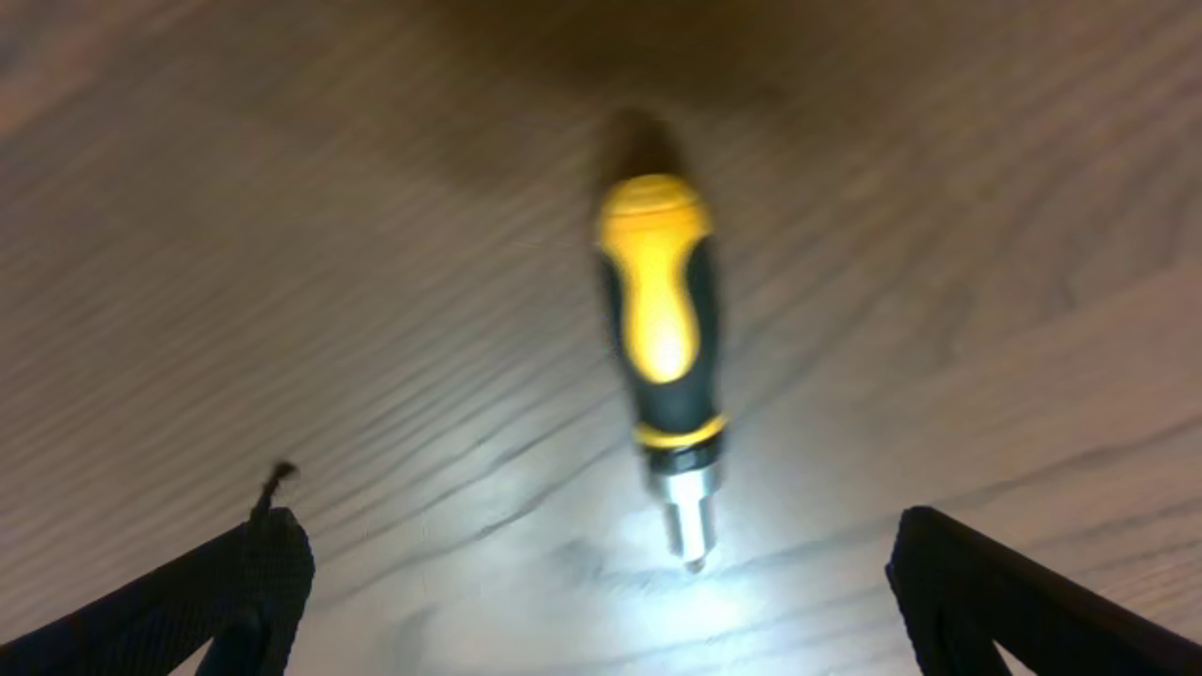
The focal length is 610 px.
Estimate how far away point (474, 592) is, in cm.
20.0
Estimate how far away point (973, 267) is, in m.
0.17
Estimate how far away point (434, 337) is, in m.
0.18
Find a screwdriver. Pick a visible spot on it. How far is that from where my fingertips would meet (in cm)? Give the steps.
Where the fingertips would meet: at (594, 559), depth ≈ 9.5 cm
Screwdriver: at (652, 218), depth ≈ 14.0 cm
Ahead = object depth - fingertip depth = 14.0 - 9.5 = 4.5 cm
Right of the fingertips ≈ 1.3 cm
Down from the fingertips ≈ -6.2 cm
Straight-line distance = √(ahead² + right² + down²) = √(4.5² + 1.3² + (-6.2)²) = 7.8 cm
